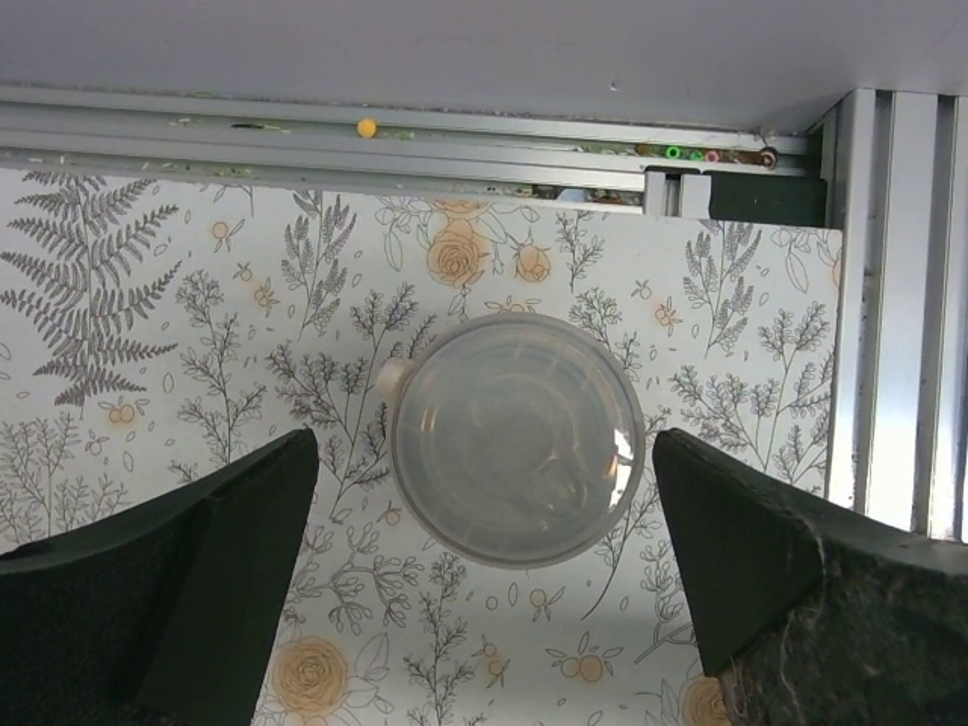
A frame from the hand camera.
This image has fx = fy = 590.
What is the distance between the camera and the translucent white lid (centimetres)? Roughly is fine. Tell me briefly.
That's 15 cm.
Ignore everything else; how wide is the translucent white lid (centimetres)? Roughly is fine. Tell me briefly.
I'd put it at 6 cm.
